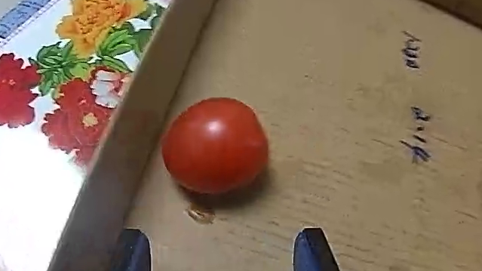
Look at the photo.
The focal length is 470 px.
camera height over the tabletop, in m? roughly 0.163 metres
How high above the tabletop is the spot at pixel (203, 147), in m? roughly 0.031 metres
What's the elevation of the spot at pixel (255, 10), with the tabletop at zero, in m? roughly 0.000 metres
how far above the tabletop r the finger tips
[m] roughly 0.032 metres
